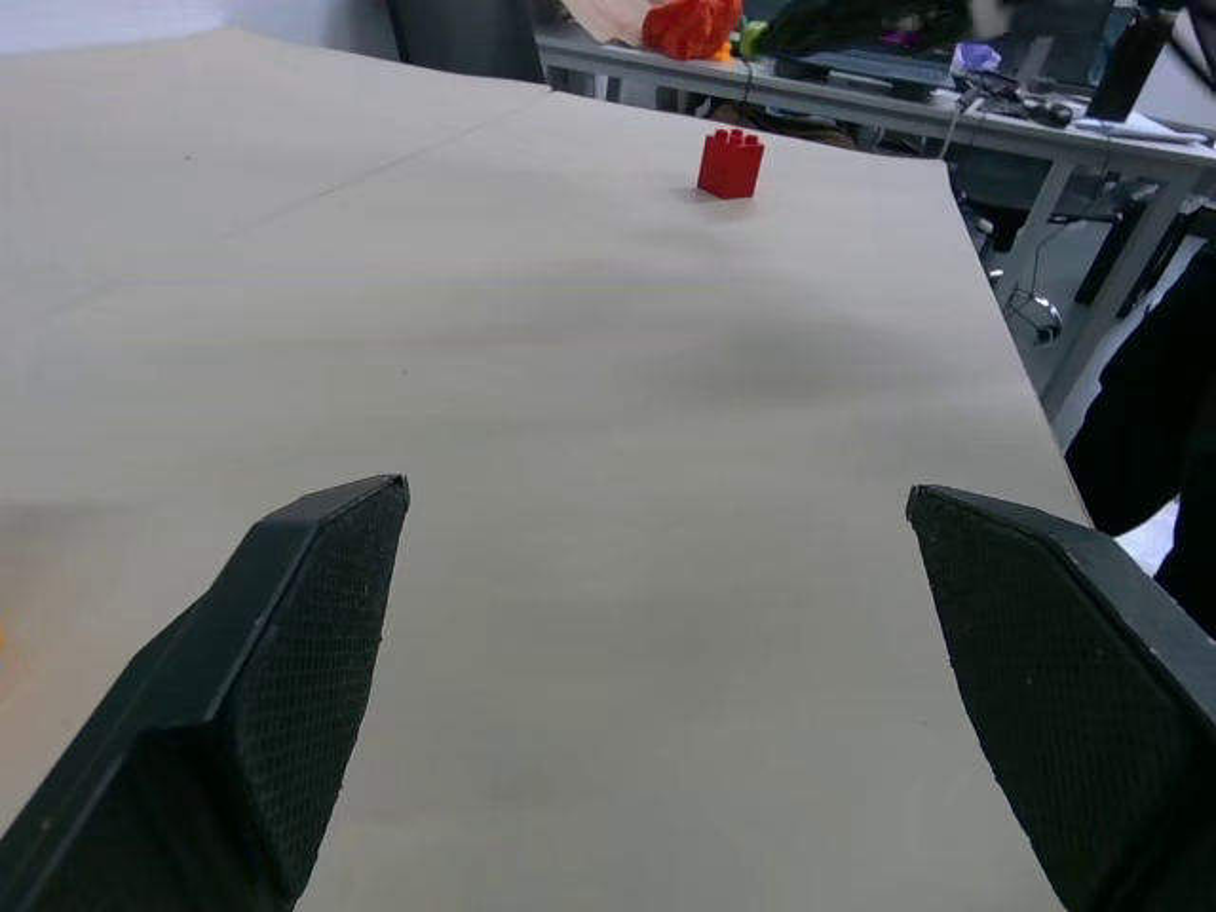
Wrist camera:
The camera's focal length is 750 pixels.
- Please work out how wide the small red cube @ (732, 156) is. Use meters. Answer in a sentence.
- A gripper closing on the small red cube @ (732, 156) needs an opening of about 0.039 m.
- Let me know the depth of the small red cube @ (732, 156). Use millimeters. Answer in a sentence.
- The camera is separated from the small red cube @ (732, 156) by 521 mm.
